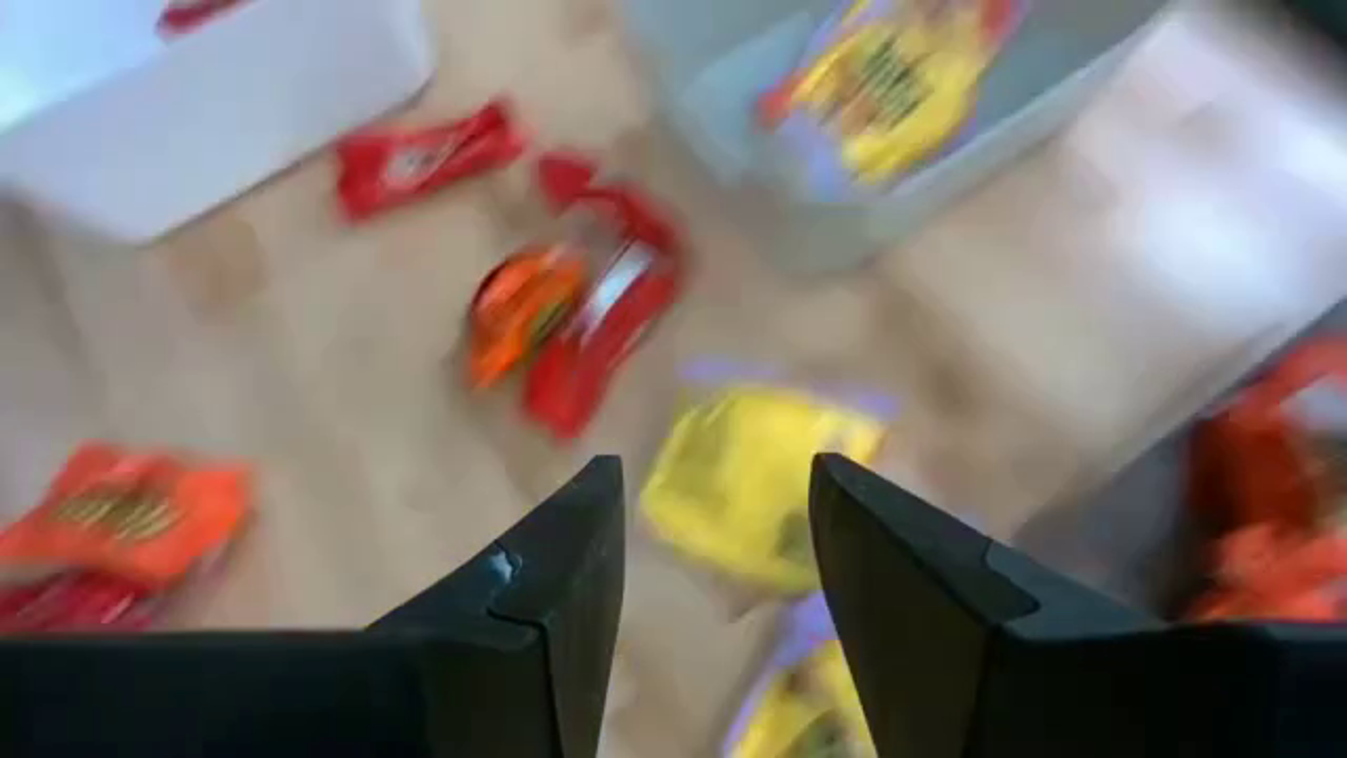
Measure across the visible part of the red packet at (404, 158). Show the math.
Actual span ≈ 8.3 cm
Endpoints: (336, 185), (509, 119)
Span in the image = sqrt((509 - 336)^2 + (185 - 119)^2) = 185 px
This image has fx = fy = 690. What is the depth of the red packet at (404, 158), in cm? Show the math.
Distance from the camera = focal length * actual span / span in the image = 690 * 8.3 / 185 = 31.0 cm
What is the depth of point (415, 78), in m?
0.327
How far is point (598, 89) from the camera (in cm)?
33.0
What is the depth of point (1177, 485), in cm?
25.1
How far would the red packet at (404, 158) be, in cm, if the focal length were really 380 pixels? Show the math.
Distance from the camera = focal length * actual span / span in the image = 380 * 8.3 / 185 = 17.0 cm
